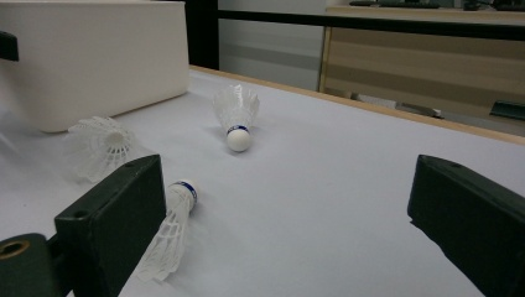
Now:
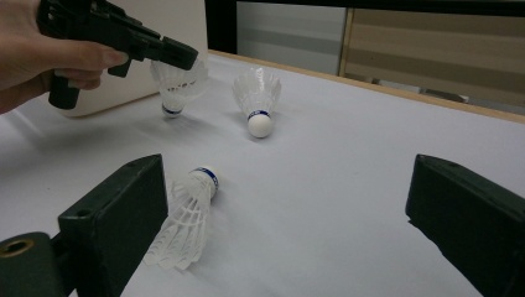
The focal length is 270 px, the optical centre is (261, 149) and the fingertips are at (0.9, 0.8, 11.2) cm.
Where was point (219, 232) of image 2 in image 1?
[198, 243]
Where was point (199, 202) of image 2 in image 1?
[178, 215]
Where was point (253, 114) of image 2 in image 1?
[232, 129]
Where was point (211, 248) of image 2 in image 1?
[189, 258]
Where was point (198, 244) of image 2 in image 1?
[176, 255]
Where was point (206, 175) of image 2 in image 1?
[185, 188]
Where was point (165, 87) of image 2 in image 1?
[146, 102]
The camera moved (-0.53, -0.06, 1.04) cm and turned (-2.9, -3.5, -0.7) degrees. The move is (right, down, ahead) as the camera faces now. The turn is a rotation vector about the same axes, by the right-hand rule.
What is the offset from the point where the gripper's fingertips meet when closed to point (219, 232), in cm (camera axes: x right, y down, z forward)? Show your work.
Match in image 1: (198, 243)
Lens distortion: small
With the camera's turn undone = (198, 243) rotated by (2.9, 3.5, 0.7) degrees = (215, 226)
Shift in y = 226 − 232 = -6 px, too small to triangulate
Depth by eye ≈ 18.7 cm
Right of the camera = (x − centre x) × depth / focal length = (219 − 261) × 18.7 / 270 = -2.9 cm
Down from the camera = (y − centre y) × depth / focal length = (232 − 149) × 18.7 / 270 = 5.7 cm
From the fingertips = (right, down, depth) − fingertips = (-2.9, 5.7, 18.7) − (0.9, 0.8, 11.2) = (-3.8, 4.9, 7.5) cm
Between the fingers? no
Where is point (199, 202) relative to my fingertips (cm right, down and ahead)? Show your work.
Match in image 1: (178, 215)
Lens distortion: small
With the camera's turn undone = (178, 215) rotated by (2.9, 3.5, 0.7) degrees = (196, 199)
Shift in x = 196 − 199 = -3 px, too small to triangulate
Depth by eye ≈ 19.0 cm
Right of the camera = (x − centre x) × depth / focal length = (199 − 261) × 19.0 / 270 = -4.4 cm
Down from the camera = (y − centre y) × depth / focal length = (202 − 149) × 19.0 / 270 = 3.7 cm
From the fingertips = (right, down, depth) − fingertips = (-4.4, 3.7, 19.0) − (0.9, 0.8, 11.2) = (-5.3, 2.9, 7.8) cm
Between the fingers? no
